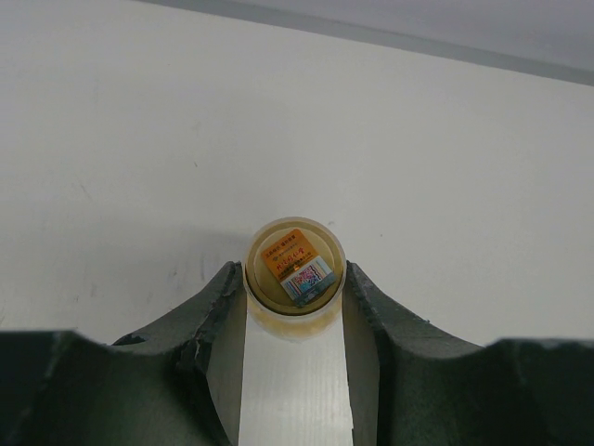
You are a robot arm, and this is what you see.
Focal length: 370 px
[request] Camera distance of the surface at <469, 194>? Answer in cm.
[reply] approximately 30.1 cm
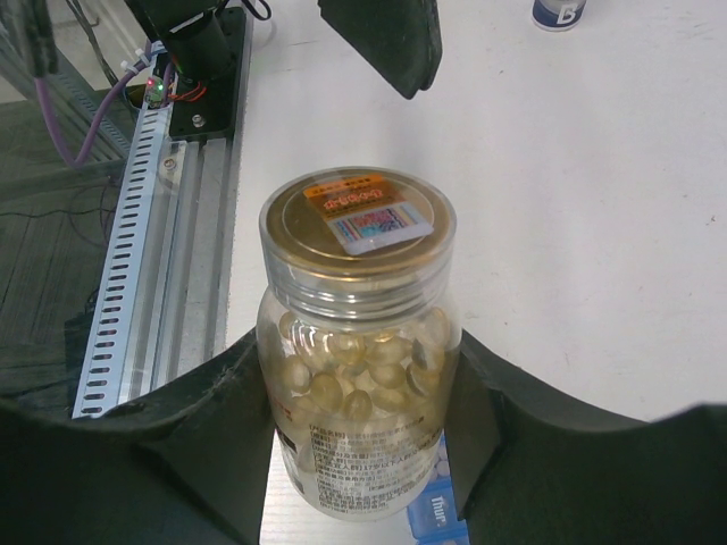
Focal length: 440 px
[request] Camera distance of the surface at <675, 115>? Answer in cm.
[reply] approximately 40.7 cm
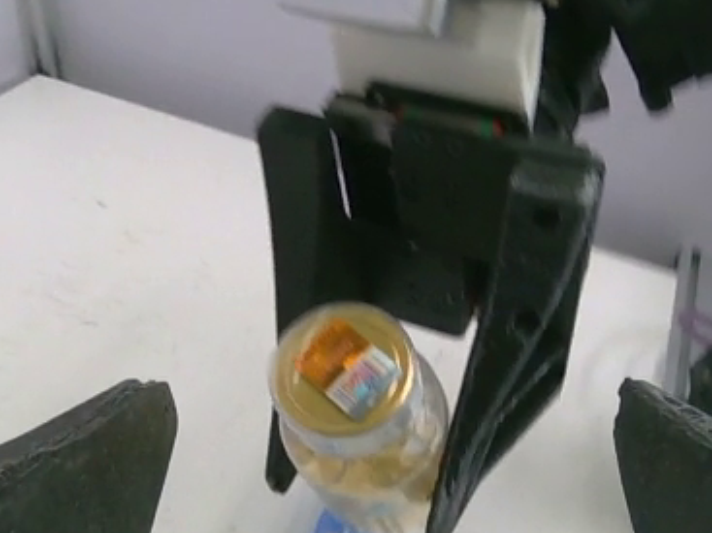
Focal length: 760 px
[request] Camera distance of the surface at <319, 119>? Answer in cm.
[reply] approximately 22.4 cm
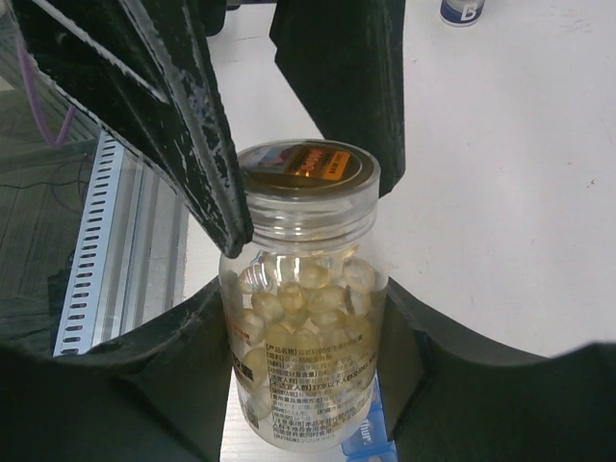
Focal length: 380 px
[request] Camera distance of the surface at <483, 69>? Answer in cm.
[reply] approximately 44.0 cm
